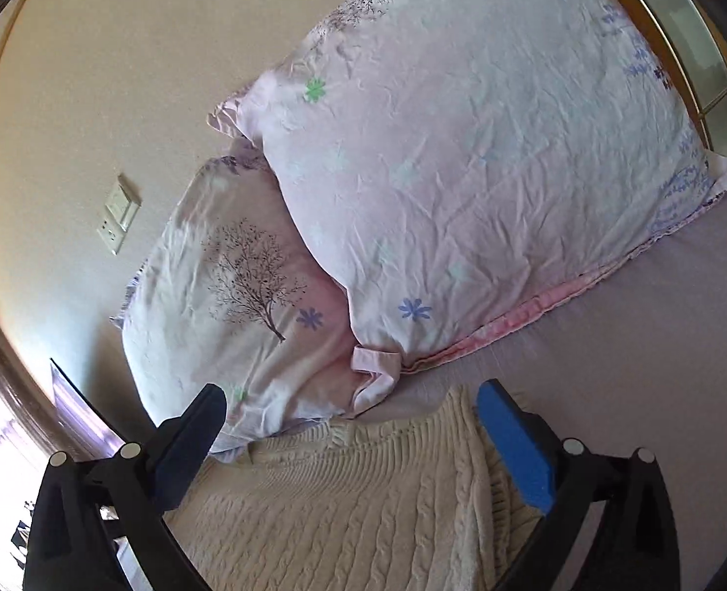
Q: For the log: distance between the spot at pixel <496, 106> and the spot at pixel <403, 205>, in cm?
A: Roughly 9.7 cm.
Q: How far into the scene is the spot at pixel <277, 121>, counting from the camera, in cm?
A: Its depth is about 24.8 cm.
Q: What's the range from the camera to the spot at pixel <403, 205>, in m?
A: Looks like 0.205 m.
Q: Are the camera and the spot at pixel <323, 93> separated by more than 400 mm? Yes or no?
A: No.
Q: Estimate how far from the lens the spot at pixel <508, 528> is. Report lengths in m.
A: Its depth is about 0.115 m.
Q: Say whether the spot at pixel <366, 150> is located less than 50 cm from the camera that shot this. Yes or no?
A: Yes.
